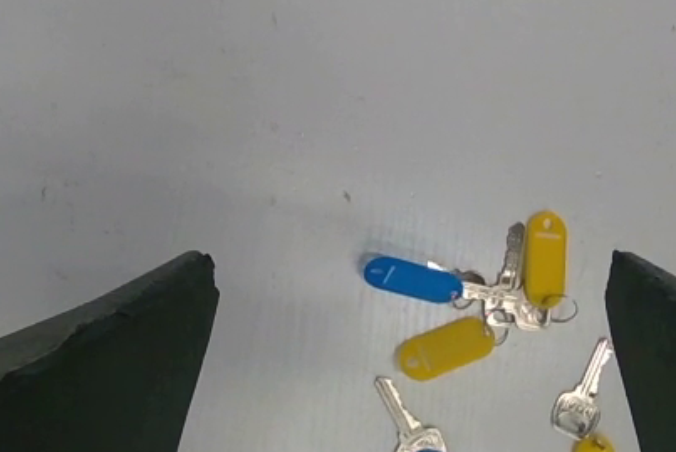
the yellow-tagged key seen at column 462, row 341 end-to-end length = 4.8 cm
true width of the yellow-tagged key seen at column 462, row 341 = 2.0 cm
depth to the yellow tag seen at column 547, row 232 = 33.7 cm
